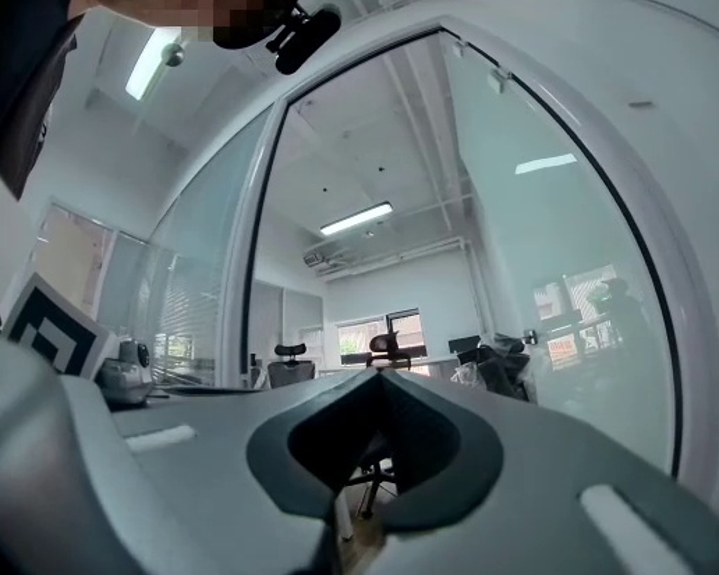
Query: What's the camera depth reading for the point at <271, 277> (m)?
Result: 4.12 m.
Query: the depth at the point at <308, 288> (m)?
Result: 5.03 m.
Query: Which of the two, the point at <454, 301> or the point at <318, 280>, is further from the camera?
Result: The point at <318, 280>.
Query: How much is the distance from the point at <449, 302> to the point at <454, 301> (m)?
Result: 0.12 m.
